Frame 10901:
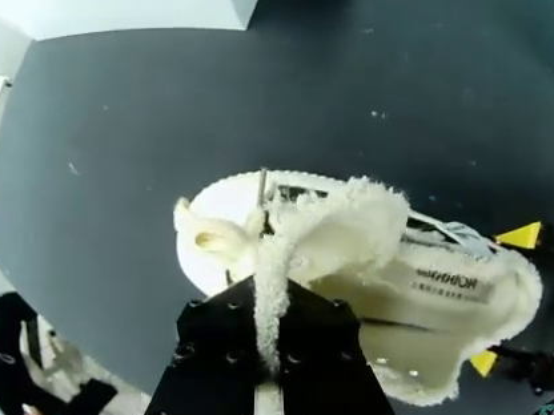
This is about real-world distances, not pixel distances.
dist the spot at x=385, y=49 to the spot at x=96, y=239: 0.316 m
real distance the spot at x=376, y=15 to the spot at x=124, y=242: 0.306 m
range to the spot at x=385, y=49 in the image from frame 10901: 0.195 m
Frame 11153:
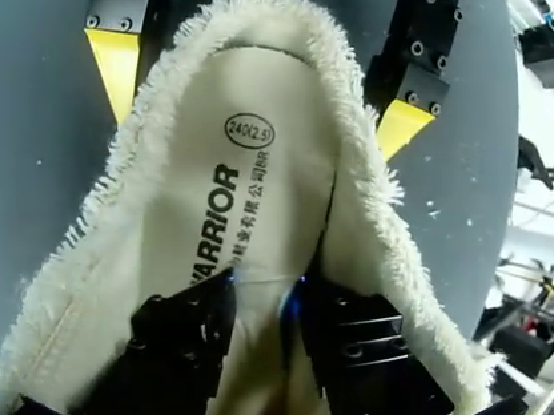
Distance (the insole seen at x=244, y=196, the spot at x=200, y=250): 0.025 m
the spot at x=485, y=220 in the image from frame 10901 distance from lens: 0.182 m
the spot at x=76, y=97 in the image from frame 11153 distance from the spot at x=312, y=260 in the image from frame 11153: 0.120 m
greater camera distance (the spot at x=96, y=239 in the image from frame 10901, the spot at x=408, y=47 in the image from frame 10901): The spot at x=96, y=239 in the image from frame 10901
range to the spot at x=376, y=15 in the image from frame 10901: 0.195 m
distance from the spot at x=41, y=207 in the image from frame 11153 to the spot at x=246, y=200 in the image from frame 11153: 0.097 m
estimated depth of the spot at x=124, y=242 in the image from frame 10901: 0.228 m
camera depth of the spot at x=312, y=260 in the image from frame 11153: 0.104 m
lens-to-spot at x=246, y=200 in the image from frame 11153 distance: 0.097 m
